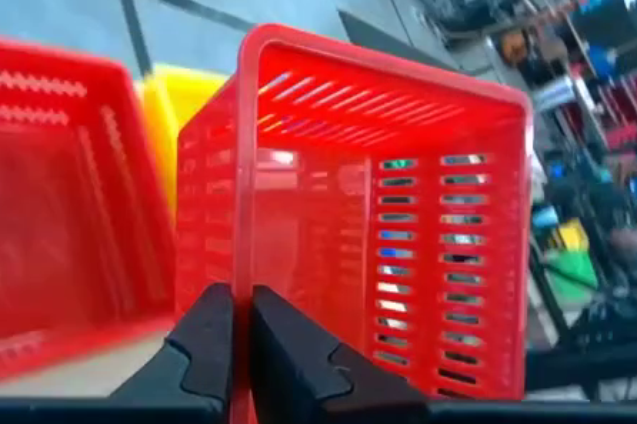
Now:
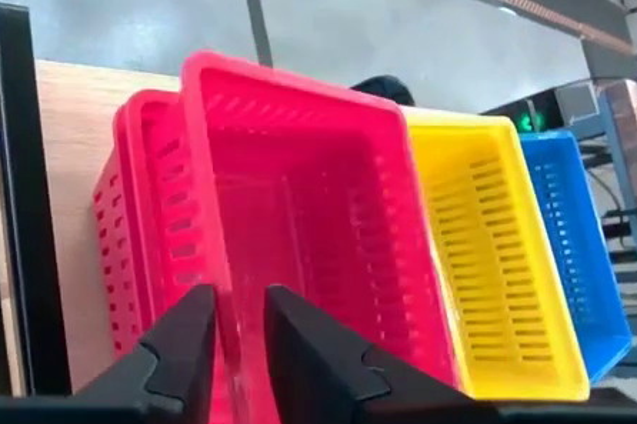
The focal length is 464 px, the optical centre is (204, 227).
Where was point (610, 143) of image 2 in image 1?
hidden
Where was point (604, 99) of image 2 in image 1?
hidden
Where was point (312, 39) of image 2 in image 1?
hidden
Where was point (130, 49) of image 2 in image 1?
hidden
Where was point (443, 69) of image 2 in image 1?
hidden
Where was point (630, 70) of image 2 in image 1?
hidden
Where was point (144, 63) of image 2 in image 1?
hidden
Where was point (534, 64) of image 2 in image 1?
hidden
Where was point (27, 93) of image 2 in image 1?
out of view
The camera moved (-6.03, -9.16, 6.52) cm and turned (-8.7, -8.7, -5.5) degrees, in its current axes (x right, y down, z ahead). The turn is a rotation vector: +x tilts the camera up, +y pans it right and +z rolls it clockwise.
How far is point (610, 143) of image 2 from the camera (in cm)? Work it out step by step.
In image 1: hidden, so can't triangulate
Depth by eye ≈ 135.1 cm
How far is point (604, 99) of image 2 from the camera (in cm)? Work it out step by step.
In image 1: hidden, so can't triangulate
Depth by eye ≈ 133.3 cm
